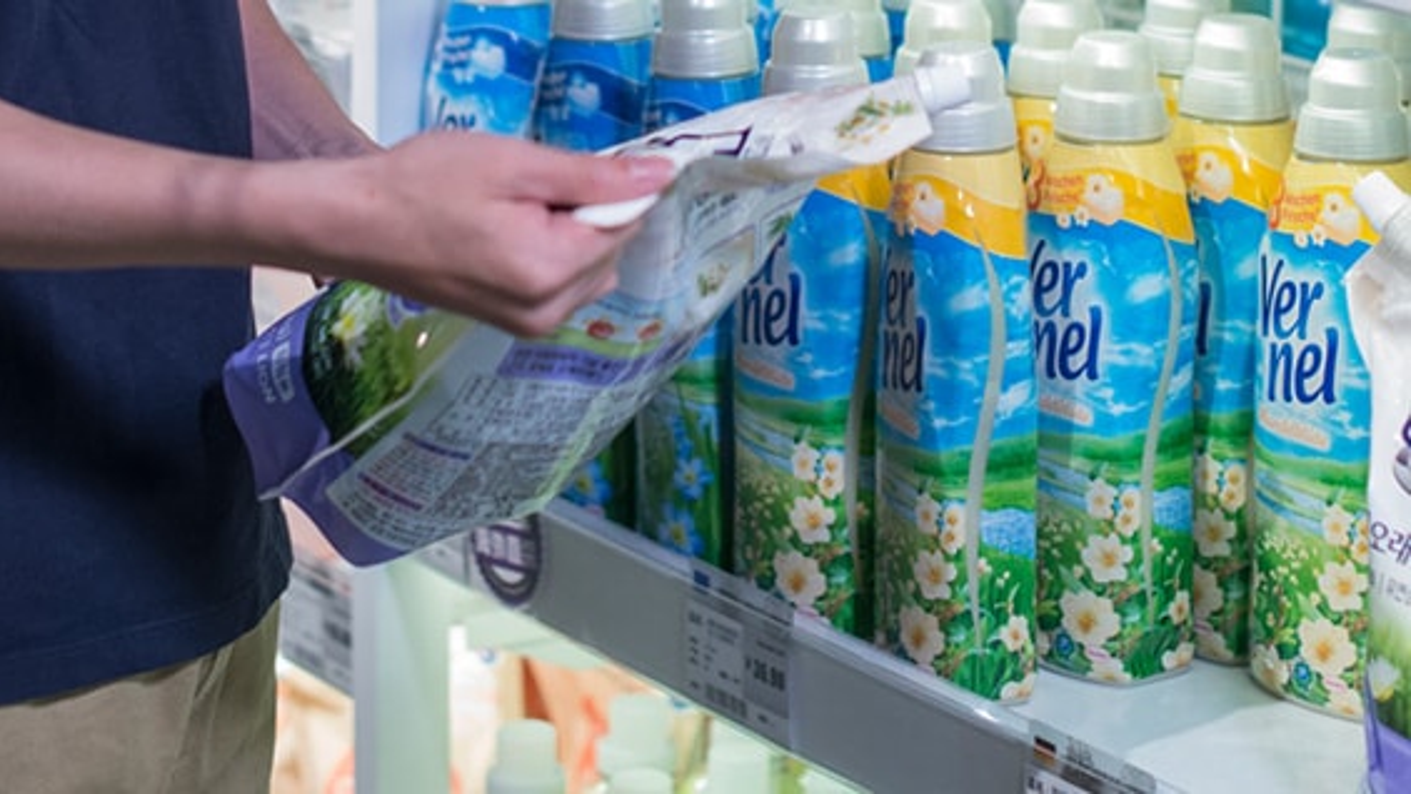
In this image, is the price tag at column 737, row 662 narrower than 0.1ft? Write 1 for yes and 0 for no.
0
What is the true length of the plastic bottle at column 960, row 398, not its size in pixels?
0.9ft
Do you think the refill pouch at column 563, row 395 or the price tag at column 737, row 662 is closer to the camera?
the refill pouch
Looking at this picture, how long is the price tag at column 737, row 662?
0.3ft
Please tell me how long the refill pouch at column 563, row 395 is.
1.0ft
